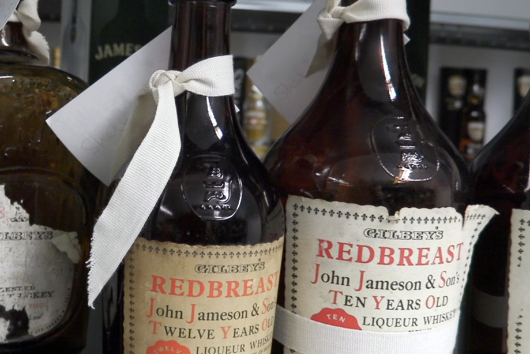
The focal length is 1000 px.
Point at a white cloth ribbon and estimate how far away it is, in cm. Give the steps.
Location: (149, 164)
Edges: (90, 301), (202, 59)
Size in pixels = sqrt((202 - 90)^2 + (301 - 59)^2) = 267 px
True size ≈ 12.1 cm
Distance = focal length * true size / size in pixels = 1000 * 12.1 / 267 = 45.3 cm
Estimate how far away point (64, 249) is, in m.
0.54
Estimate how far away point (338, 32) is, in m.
0.53
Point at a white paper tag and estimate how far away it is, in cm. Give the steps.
Location: (108, 110)
Edges: (75, 157), (168, 28)
Size in pixels = sqrt((168 - 75)^2 + (157 - 28)^2) = 159 px
True size ≈ 8.1 cm
Distance = focal length * true size / size in pixels = 1000 * 8.1 / 159 = 50.9 cm
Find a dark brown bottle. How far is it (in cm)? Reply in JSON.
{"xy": [360, 182], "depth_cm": 47.6}
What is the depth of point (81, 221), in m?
0.55
